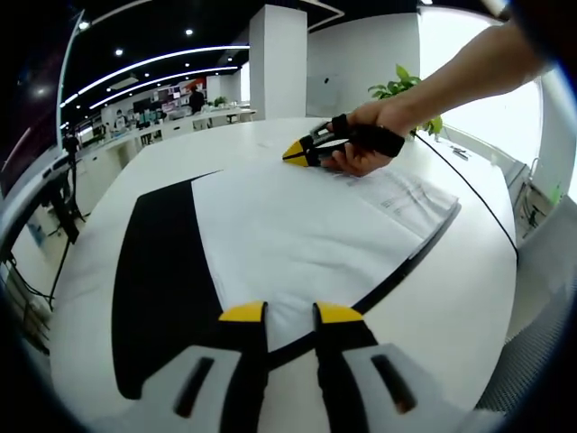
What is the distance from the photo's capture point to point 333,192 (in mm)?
242

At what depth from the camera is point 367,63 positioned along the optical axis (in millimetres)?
2026

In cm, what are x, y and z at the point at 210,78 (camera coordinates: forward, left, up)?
(500.5, 285.7, 489.8)

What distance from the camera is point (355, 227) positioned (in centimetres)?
18.5

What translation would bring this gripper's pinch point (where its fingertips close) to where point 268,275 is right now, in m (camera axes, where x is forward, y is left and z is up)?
(0.028, 0.021, 0.012)

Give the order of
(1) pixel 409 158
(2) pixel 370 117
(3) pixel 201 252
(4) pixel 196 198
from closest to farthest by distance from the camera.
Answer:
1. (3) pixel 201 252
2. (2) pixel 370 117
3. (4) pixel 196 198
4. (1) pixel 409 158

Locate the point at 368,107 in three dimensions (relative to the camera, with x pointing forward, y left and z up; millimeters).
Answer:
(216, -107, 150)

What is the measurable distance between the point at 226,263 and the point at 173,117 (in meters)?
4.304

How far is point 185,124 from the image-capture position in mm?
1768

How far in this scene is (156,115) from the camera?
139.33 inches

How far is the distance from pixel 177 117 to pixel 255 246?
14.070ft

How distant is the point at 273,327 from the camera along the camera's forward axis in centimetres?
10.8

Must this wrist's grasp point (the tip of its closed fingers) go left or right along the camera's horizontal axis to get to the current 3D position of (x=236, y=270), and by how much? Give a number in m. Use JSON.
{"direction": "left", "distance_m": 0.048}

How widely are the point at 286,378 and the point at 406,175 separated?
355 mm

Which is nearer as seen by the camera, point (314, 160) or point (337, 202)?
point (337, 202)

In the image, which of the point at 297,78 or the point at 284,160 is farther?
the point at 297,78

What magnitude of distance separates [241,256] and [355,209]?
0.442 feet

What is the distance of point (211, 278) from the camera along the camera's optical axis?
14.2 cm

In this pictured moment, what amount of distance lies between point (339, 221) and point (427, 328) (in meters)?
0.137

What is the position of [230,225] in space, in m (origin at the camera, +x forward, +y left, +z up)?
(0.196, 0.065, -0.009)

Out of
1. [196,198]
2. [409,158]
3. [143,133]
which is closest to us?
[196,198]

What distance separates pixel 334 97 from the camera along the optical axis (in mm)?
2777

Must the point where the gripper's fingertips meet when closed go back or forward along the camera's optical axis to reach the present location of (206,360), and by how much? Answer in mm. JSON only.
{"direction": "back", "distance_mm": 65}

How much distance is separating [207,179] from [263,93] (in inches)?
105.56

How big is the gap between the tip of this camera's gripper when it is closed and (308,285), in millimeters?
23

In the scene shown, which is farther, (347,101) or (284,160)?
(347,101)

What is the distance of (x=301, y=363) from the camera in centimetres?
9.0
